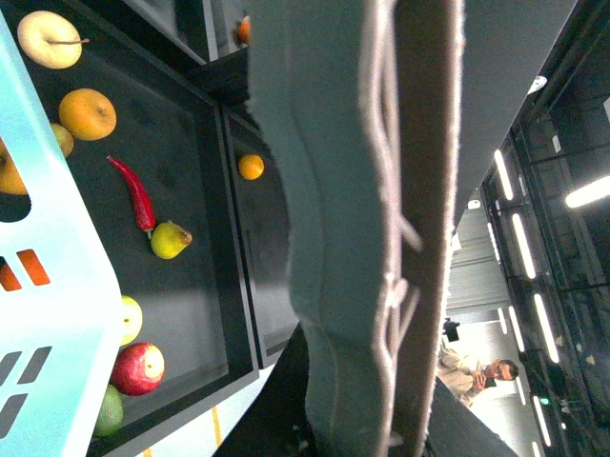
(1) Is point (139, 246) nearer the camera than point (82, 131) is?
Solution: No
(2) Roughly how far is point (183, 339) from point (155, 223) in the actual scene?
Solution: 23.8 cm
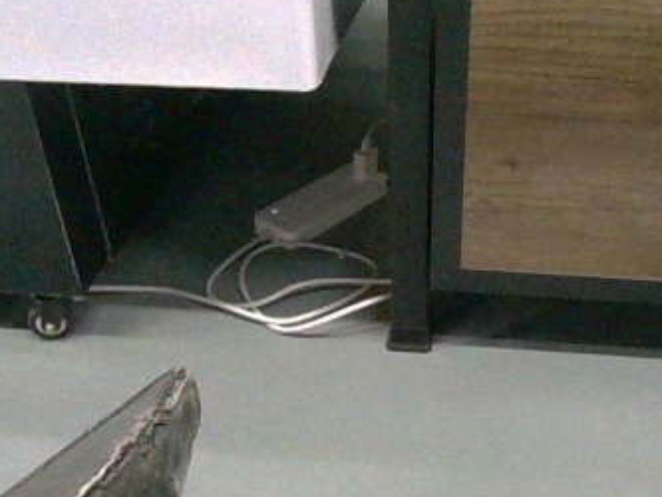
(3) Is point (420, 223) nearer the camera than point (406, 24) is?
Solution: No
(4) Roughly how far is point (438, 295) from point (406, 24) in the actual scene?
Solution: 40.8 cm
